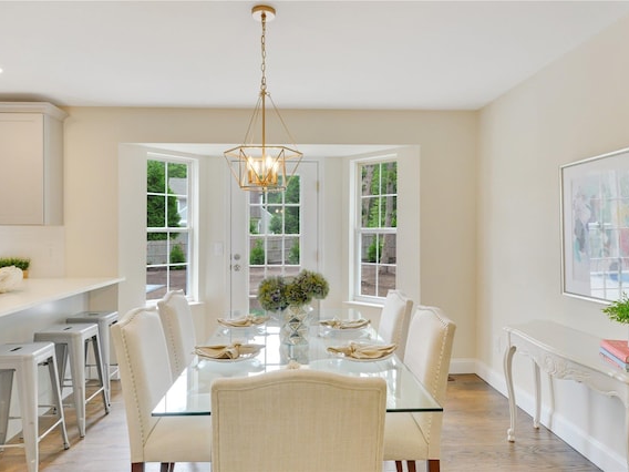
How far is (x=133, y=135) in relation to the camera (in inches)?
151

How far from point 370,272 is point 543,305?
1.87m

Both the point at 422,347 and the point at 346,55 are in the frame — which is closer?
the point at 422,347

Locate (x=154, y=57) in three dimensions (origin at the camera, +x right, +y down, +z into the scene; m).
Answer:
(-1.02, -1.15, 2.73)

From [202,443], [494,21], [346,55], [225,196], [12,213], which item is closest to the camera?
[202,443]

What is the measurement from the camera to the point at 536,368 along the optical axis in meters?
2.88

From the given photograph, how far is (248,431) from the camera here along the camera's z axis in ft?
3.90

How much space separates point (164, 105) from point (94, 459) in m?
2.79

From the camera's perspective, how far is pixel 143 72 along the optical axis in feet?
9.82

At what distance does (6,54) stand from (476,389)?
4.21 m

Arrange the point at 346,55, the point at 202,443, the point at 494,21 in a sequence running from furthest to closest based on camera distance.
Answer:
1. the point at 346,55
2. the point at 494,21
3. the point at 202,443

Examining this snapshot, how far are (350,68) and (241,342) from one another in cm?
195

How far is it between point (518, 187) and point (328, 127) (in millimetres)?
1706

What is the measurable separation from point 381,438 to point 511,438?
194cm

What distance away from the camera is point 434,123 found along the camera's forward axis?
3972mm

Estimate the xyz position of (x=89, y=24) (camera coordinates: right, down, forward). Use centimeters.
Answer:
(-123, -115, 232)

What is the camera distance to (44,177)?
3.52 metres

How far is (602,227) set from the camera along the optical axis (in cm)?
234

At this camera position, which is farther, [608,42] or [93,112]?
[93,112]

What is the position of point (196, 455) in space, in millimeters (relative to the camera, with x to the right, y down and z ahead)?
(-480, 895, 1737)

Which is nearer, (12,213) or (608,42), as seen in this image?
(608,42)

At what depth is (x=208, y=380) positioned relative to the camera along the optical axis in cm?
173

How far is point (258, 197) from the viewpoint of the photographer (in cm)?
463
